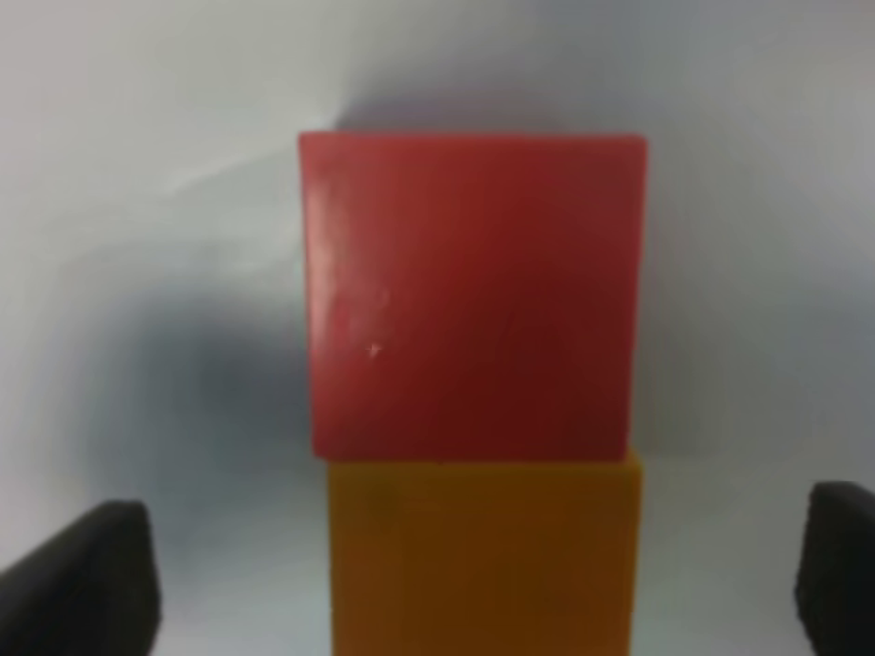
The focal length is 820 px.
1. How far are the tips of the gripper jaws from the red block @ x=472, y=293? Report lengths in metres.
0.045 metres.
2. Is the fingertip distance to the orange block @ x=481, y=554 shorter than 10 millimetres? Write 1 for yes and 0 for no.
0
